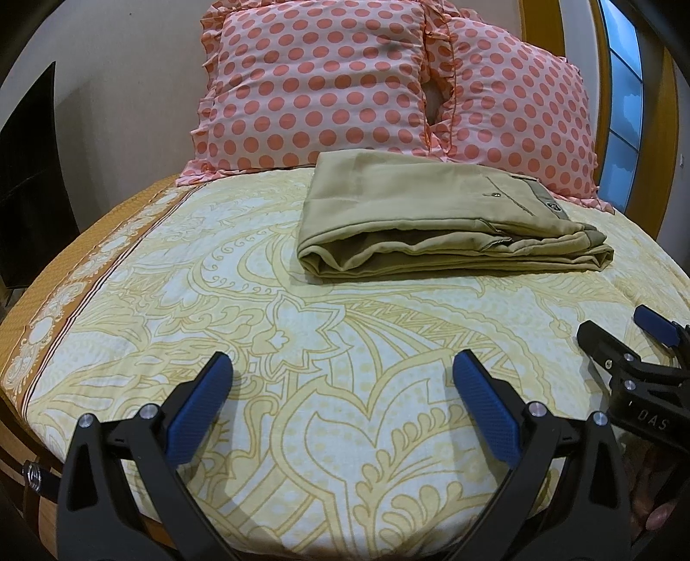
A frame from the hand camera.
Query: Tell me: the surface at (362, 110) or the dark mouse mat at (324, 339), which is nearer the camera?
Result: no dark mouse mat visible
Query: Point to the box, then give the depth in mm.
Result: not visible
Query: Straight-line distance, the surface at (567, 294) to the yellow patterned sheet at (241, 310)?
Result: 234 mm
